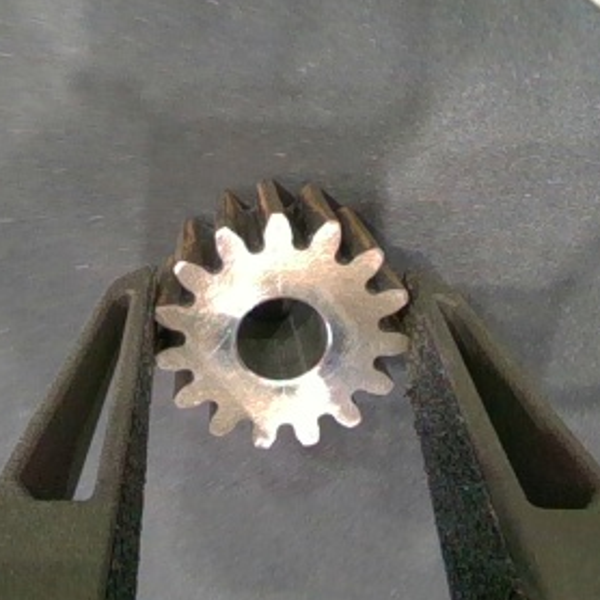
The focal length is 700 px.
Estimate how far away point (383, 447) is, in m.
0.15
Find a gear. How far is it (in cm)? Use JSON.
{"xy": [283, 290], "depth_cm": 11.3}
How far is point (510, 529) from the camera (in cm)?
7.4
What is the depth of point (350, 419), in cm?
12.3
